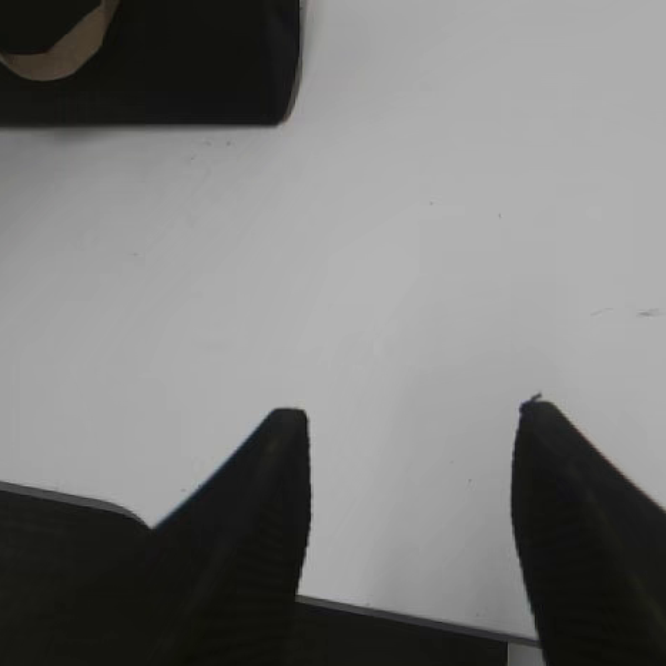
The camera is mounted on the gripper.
**move needed by the fingertips to reach the bag located at (x=178, y=64), gripper frame**
0.134 m to the left, 0.036 m up and 0.346 m forward to get there.

